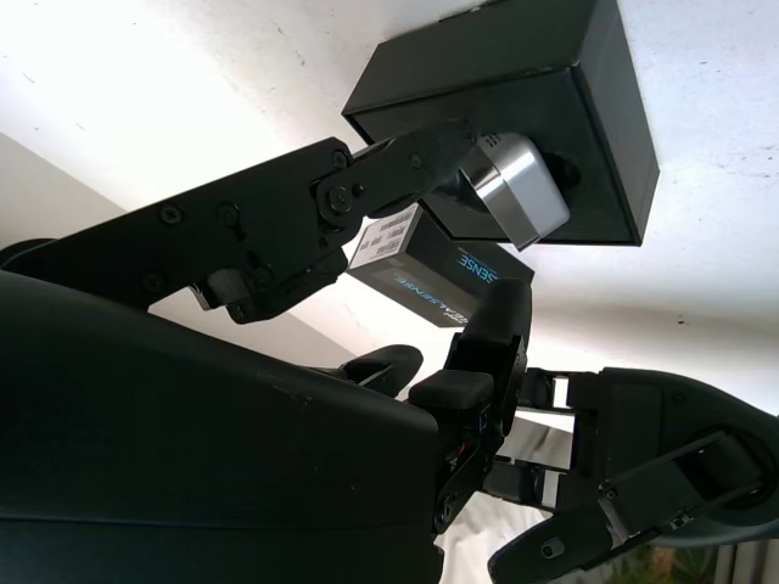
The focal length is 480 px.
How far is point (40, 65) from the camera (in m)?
0.34
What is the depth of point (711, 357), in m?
0.34
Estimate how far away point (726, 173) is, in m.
0.18
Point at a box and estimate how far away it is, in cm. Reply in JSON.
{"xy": [539, 69], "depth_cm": 12.5}
